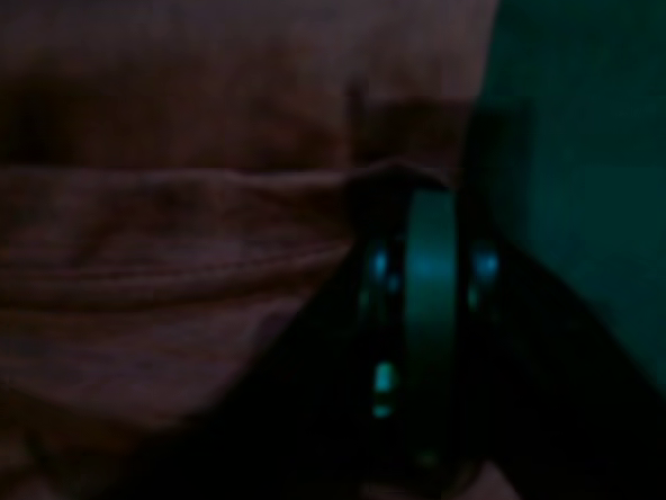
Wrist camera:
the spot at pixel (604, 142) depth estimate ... 121 millimeters.
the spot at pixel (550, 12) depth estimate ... 117 millimeters.
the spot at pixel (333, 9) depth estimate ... 121 millimeters.
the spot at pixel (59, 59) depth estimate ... 131 millimeters.
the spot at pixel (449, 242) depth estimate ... 89 millimeters.
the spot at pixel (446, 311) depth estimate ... 86 millimeters.
